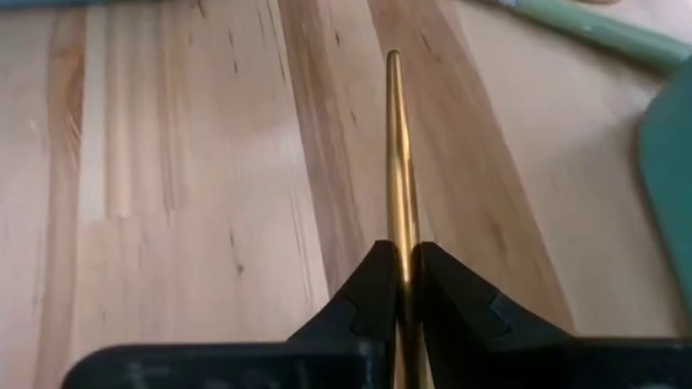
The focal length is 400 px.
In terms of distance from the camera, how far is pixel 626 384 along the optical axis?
35 millimetres

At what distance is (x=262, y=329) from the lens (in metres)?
0.145

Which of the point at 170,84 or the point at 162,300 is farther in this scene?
the point at 170,84

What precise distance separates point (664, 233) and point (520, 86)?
0.089m

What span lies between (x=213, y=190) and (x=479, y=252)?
4.31 inches

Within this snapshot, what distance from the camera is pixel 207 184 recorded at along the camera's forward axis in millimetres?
164

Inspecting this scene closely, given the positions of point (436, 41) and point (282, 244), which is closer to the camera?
point (282, 244)

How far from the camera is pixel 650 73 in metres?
0.192

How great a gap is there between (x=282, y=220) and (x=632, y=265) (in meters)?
0.144

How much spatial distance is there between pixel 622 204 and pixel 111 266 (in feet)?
0.684

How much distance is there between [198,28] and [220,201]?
90mm

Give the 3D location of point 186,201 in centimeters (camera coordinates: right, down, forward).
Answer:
(-6.3, 0.3, 16.2)

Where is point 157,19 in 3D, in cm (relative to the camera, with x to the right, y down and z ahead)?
(-8.9, -8.4, 19.4)

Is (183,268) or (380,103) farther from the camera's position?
(380,103)

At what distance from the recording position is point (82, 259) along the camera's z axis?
0.153 metres

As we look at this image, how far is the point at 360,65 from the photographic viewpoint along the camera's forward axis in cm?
18.7

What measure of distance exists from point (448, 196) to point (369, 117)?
5.0 cm

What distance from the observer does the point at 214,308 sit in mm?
147

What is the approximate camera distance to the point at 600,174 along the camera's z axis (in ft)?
0.558

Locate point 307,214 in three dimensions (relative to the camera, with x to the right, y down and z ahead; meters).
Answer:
(-0.015, 0.008, 0.160)

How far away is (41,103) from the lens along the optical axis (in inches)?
6.94
